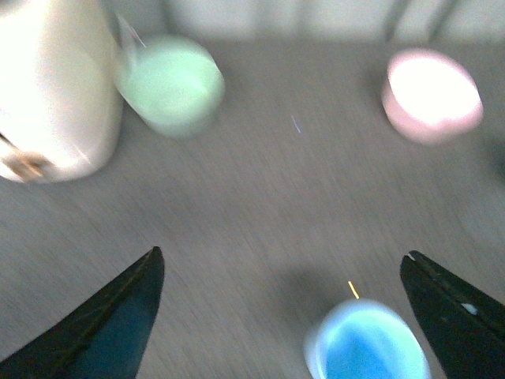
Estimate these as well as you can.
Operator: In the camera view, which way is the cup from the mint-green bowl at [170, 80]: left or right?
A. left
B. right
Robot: B. right
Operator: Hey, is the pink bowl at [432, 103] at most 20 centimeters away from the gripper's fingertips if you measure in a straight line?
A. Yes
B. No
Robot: B. No
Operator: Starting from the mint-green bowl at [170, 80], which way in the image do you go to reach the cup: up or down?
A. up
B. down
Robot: B. down
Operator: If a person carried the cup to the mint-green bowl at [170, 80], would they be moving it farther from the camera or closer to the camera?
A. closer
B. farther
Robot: B. farther
